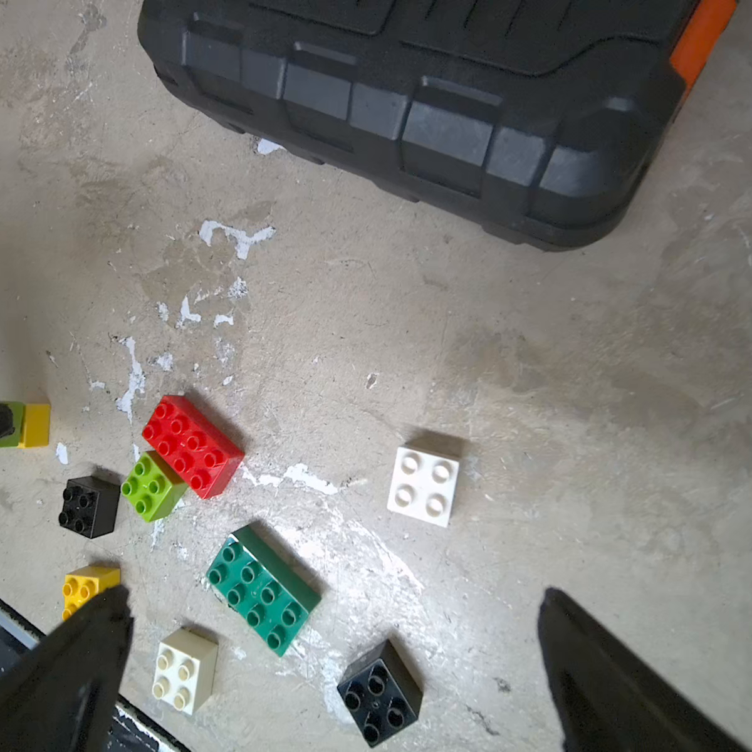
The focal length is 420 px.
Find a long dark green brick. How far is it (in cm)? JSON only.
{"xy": [267, 593], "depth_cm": 24.4}
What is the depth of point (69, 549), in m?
0.325
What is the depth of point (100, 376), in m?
0.326
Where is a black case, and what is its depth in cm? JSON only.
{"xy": [501, 108], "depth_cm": 16.3}
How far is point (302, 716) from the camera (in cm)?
25.2
